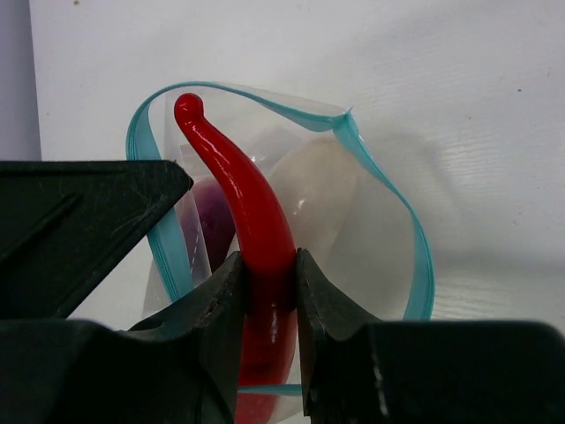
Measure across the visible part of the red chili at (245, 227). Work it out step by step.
Actual size ≈ 9.5 cm
Endpoints: (223, 135), (283, 382)
Size in the image = √((283 − 223)² + (382 − 135)²) = 254 px
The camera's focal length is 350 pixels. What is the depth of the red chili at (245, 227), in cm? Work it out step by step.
Depth = focal length × actual size / size in the image = 350 × 9.5 / 254 = 13.1 cm
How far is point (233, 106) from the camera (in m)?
0.305
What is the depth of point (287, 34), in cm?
27.0
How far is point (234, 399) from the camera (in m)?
0.108
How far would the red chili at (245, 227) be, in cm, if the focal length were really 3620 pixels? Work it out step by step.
Depth = focal length × actual size / size in the image = 3620 × 9.5 / 254 = 135.4 cm
